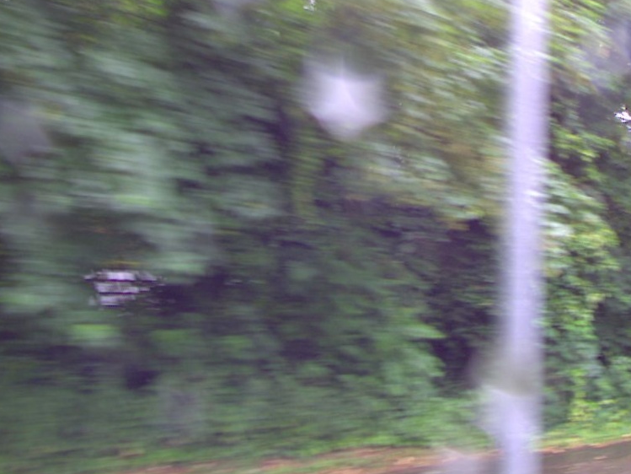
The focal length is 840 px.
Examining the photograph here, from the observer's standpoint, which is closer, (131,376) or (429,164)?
(429,164)

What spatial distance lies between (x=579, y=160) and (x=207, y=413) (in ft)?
26.1

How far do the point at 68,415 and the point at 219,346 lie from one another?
2211 mm

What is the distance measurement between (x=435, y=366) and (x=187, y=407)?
23.1ft

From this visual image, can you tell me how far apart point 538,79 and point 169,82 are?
11.8 ft

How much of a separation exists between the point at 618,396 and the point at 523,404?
329cm

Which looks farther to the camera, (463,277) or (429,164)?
(463,277)

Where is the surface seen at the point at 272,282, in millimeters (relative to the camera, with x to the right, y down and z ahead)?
(-594, 611, 11627)

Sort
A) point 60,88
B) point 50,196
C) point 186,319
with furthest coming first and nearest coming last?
1. point 186,319
2. point 60,88
3. point 50,196

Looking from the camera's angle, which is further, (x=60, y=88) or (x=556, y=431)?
(x=556, y=431)

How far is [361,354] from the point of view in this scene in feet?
34.2

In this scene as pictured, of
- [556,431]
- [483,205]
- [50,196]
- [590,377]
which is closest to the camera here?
[50,196]

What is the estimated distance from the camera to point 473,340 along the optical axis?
44.9 ft

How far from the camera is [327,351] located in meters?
10.6

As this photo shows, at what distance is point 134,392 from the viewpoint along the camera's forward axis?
862 cm

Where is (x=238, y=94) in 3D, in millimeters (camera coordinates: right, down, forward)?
(-721, -1288, 7968)

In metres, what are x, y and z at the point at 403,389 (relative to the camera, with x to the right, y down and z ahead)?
(1.06, 1.74, 9.87)

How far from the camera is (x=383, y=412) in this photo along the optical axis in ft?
35.0

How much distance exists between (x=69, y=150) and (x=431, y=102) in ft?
11.1

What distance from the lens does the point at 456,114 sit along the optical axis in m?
9.96

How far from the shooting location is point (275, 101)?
9133mm

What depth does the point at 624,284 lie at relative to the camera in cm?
1408

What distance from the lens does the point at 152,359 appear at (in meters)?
8.44
